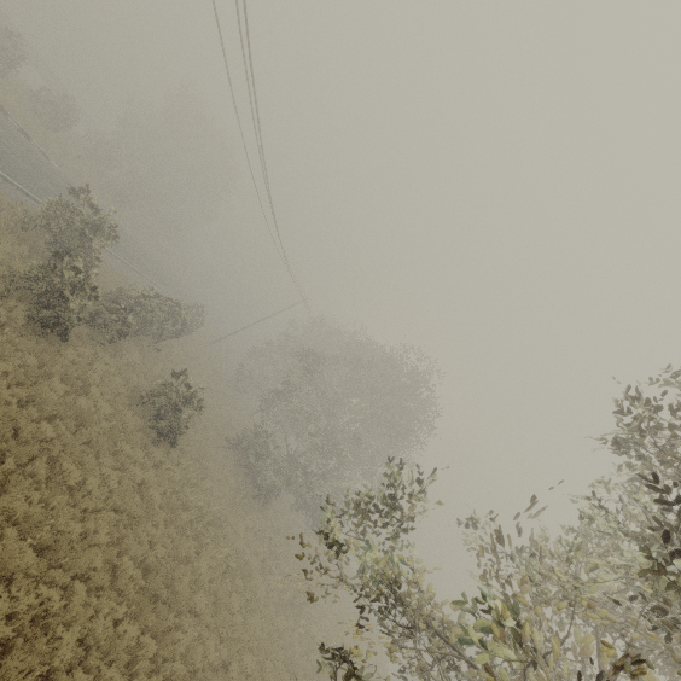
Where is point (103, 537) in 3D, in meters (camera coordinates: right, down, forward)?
(-6.31, 5.24, 9.96)

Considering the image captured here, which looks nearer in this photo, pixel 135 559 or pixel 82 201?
pixel 135 559

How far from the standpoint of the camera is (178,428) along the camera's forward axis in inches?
643

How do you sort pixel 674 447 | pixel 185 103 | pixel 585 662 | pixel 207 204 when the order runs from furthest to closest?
pixel 207 204 > pixel 185 103 > pixel 585 662 > pixel 674 447

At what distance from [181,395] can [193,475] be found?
13.9 feet

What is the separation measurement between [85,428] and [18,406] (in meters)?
2.27

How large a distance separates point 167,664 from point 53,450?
248 inches

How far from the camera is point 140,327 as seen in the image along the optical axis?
21.2 meters

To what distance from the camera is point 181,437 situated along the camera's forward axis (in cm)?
1890

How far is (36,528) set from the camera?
28.8 ft

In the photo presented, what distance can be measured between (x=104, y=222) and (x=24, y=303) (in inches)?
258

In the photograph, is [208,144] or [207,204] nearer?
[208,144]

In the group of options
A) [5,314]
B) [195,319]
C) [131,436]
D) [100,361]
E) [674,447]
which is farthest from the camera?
[195,319]

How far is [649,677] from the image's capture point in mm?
4203

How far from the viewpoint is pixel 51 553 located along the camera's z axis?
8464 millimetres

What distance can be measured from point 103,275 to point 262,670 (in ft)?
72.5

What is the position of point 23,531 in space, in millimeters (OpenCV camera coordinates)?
(-6966, 4197, 8174)

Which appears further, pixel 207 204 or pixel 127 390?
pixel 207 204

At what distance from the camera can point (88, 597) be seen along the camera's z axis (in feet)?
29.4

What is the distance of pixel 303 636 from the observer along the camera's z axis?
18.5m

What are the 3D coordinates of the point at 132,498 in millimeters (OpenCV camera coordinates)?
(-6574, 4955, 11856)
